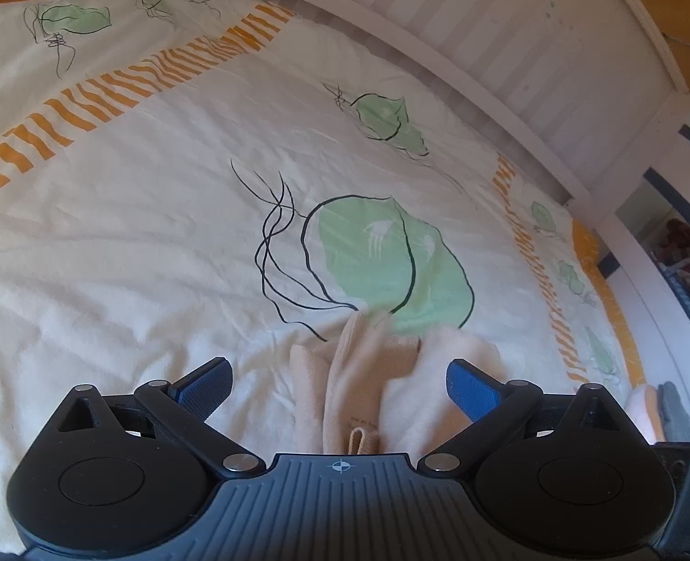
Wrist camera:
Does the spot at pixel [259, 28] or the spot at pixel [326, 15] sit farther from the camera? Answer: the spot at pixel [326, 15]
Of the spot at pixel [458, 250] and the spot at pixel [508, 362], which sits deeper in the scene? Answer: the spot at pixel [458, 250]
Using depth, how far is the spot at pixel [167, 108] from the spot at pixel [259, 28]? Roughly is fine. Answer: 466 mm
